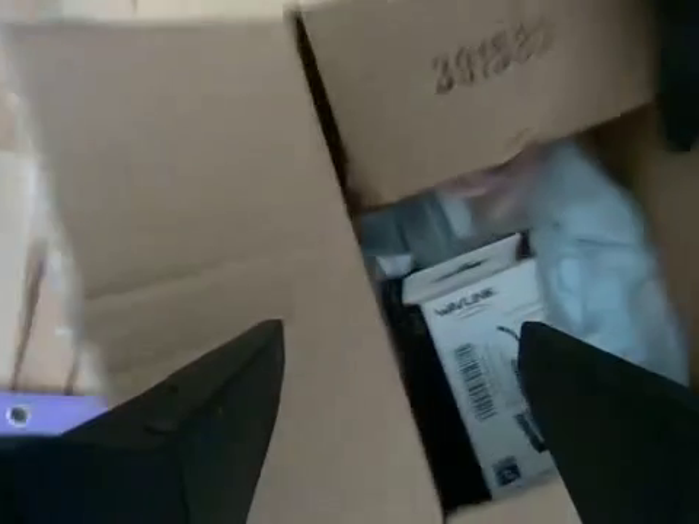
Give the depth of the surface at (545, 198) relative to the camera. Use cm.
23.8 cm
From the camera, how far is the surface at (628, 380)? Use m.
0.073 m
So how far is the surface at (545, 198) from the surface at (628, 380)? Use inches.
7.2 in
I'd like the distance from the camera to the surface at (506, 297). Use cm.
23.5 cm
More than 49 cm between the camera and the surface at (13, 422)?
no
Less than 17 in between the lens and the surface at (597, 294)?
yes
